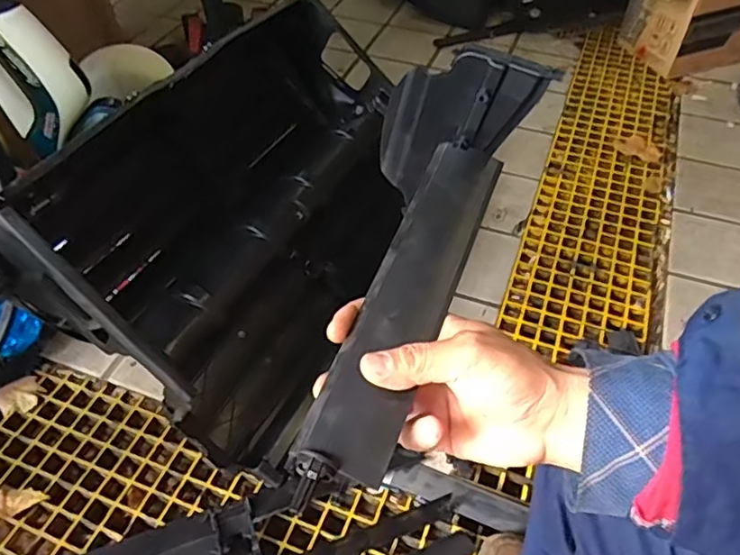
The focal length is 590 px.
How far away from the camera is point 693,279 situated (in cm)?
121.3

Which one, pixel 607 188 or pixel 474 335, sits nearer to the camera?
pixel 474 335

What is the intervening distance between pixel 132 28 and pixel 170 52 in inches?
12.61

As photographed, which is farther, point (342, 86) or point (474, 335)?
point (342, 86)

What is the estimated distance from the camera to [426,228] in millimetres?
431

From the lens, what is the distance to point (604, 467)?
13.70 inches

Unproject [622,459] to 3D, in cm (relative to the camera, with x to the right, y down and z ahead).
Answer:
(14.7, 10.6, 34.3)

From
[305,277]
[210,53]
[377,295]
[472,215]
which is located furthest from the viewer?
[305,277]

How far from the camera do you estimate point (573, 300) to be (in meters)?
1.186

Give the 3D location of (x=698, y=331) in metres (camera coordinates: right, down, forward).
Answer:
(0.204, 0.033, 0.364)

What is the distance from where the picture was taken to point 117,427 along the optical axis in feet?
3.379

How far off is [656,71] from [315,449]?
5.909 feet

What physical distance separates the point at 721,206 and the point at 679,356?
1168 millimetres

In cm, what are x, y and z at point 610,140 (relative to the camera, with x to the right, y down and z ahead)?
(63.3, -36.1, 154.8)

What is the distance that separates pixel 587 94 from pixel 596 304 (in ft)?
2.655

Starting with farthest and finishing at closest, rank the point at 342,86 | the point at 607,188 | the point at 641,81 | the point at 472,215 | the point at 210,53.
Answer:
the point at 641,81 > the point at 607,188 > the point at 342,86 > the point at 210,53 > the point at 472,215

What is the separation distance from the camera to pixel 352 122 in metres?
1.261

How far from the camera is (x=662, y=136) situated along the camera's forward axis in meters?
1.550

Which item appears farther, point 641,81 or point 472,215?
point 641,81

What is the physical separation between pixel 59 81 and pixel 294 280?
1.827 ft

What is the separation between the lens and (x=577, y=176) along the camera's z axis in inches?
57.08

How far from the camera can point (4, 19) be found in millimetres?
987

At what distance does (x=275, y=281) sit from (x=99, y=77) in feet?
2.358
